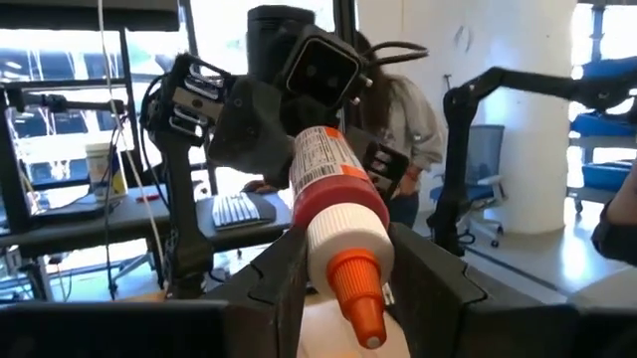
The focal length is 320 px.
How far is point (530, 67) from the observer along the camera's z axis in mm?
3035

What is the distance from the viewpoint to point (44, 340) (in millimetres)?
37

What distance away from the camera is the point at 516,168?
3.059 meters

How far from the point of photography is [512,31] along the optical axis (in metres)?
3.058

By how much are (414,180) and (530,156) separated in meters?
2.213

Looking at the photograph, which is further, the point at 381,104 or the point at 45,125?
the point at 45,125

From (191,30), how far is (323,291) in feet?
11.147

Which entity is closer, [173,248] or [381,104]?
[173,248]

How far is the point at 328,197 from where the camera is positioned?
10.2 centimetres

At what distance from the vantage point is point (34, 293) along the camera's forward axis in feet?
5.833

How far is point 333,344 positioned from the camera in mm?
540

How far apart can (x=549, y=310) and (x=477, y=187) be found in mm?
3314

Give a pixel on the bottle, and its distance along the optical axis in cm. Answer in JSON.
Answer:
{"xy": [328, 179], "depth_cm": 10.9}

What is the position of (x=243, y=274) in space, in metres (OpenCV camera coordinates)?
(-0.017, 0.020, 0.068)

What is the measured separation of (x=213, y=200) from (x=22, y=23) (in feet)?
8.797

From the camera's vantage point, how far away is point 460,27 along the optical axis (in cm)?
332.7

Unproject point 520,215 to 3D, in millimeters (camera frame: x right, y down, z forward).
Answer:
(1937, 321, 3121)

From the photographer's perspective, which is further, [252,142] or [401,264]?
[252,142]
